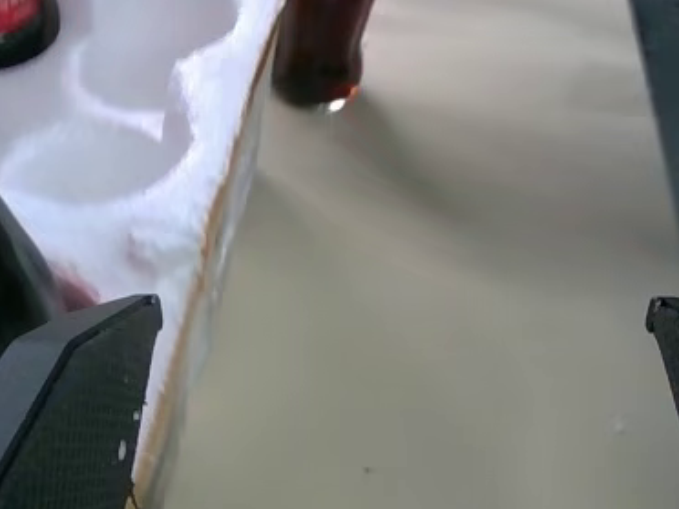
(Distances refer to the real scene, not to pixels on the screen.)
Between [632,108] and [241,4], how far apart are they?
0.276 meters

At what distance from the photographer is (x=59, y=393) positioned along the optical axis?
0.227 feet

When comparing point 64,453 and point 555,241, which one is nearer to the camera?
point 64,453

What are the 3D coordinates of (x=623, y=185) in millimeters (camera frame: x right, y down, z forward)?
(152, -37, 386)

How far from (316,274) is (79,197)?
0.121 metres

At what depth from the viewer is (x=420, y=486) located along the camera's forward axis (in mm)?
251

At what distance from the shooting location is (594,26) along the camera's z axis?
19.81 inches

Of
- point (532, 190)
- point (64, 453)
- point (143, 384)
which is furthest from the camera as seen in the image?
point (532, 190)

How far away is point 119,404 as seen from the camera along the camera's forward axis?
8.5 centimetres

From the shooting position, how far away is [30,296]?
14.6cm

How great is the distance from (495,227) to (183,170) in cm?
18.7

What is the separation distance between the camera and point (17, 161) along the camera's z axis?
0.233 meters

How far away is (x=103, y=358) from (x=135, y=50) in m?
0.218

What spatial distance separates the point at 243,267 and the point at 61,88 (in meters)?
0.099

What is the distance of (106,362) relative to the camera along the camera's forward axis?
0.081 m

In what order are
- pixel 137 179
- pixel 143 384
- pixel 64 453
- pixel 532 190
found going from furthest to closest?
pixel 532 190 > pixel 137 179 > pixel 143 384 > pixel 64 453

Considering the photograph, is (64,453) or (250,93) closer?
(64,453)

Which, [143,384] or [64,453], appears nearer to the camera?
[64,453]

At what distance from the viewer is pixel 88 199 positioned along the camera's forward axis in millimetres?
209

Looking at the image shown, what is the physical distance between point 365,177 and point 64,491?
11.62 inches

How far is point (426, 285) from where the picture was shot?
31.4 centimetres

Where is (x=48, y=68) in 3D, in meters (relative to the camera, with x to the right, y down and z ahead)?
(-0.108, -0.069, 0.267)

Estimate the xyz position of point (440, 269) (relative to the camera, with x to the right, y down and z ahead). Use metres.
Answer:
(0.045, 0.006, 0.322)
